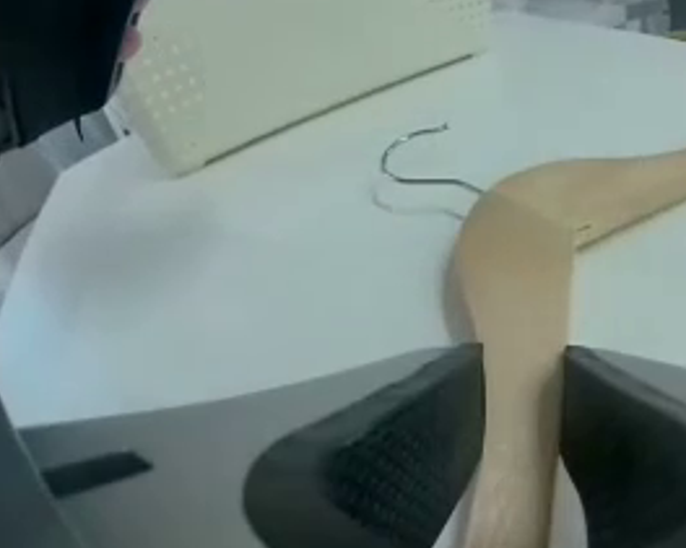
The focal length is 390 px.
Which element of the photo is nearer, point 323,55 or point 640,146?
point 640,146

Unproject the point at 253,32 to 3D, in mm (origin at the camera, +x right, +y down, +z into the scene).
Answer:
(-76, -161, 263)

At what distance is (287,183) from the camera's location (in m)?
0.265

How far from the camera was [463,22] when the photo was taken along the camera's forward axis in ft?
0.984

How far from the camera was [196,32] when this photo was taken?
252 millimetres

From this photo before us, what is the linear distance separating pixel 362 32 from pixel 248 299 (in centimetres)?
22.1

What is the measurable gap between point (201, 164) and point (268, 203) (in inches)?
4.12

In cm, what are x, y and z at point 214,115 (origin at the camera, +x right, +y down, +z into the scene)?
(-10.2, -11.1, 29.9)

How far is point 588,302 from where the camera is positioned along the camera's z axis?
0.126m

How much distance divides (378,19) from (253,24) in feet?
0.320

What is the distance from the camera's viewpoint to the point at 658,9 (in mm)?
698

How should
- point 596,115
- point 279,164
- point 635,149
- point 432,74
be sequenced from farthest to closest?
point 432,74 > point 279,164 > point 596,115 > point 635,149

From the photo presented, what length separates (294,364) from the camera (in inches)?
6.54

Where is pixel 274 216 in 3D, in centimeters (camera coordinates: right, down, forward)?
(-4.0, -3.2, 24.2)

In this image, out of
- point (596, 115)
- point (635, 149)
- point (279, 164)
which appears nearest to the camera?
point (635, 149)

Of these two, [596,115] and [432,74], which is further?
[432,74]

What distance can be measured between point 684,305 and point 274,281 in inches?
6.97

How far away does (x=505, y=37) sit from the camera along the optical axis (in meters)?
0.355

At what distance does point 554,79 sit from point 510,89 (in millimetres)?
41

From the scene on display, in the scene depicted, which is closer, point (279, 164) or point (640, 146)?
point (640, 146)

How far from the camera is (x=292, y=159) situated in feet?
0.944

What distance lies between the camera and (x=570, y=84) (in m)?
0.241

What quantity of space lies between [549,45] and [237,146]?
1.009 feet
